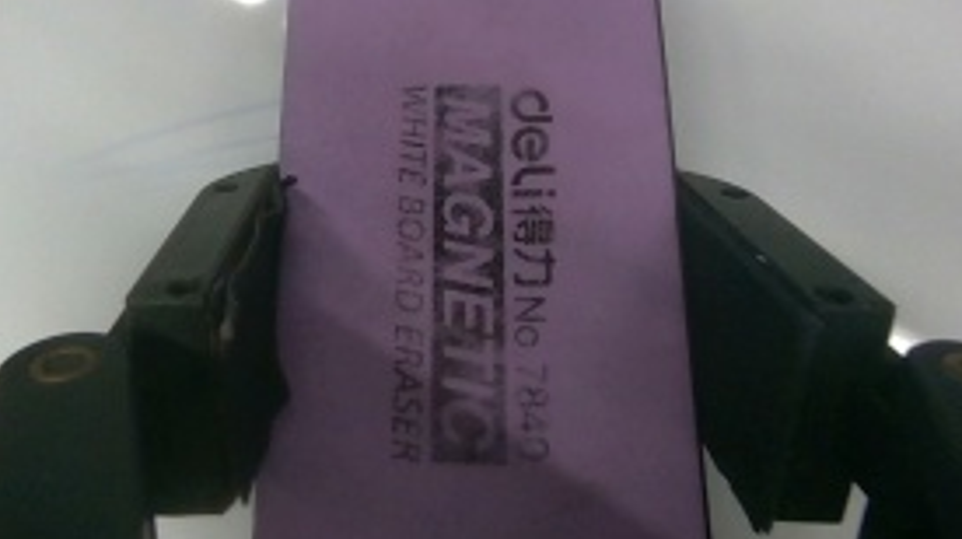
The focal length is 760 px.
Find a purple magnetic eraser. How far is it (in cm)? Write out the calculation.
Position in the image: (481, 477)
Opposite edges: (285, 243), (676, 243)
Apparent size = 676 - 285 = 391 px
Physical size ≈ 4.3 cm
Depth = focal length × physical size / apparent size = 760 × 4.3 / 391 = 8.4 cm
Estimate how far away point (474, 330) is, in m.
0.082
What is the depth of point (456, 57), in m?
0.089
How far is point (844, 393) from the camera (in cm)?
6.8
